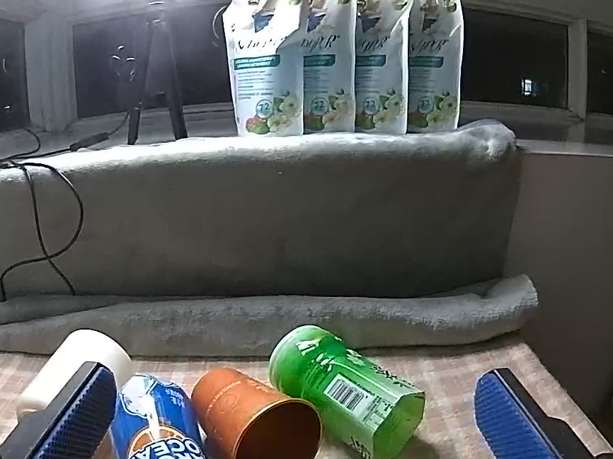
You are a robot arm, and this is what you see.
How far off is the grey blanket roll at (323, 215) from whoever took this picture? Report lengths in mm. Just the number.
427
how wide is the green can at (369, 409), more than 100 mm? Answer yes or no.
No.
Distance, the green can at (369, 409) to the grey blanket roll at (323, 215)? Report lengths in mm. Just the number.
210
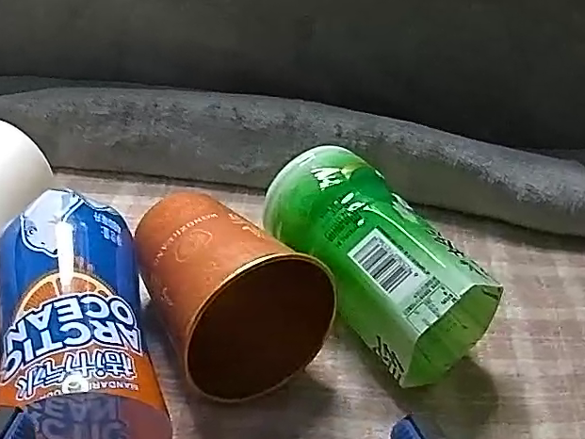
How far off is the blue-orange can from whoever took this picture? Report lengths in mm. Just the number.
185
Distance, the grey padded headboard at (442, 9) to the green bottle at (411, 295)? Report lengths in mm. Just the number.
210
